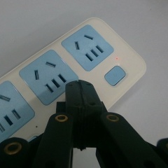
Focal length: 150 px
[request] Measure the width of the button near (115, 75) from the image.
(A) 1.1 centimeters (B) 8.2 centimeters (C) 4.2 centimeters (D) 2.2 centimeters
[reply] A
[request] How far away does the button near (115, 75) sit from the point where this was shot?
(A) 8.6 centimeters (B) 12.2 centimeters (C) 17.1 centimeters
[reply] B
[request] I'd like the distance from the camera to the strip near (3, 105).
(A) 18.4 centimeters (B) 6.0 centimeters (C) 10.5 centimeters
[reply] C
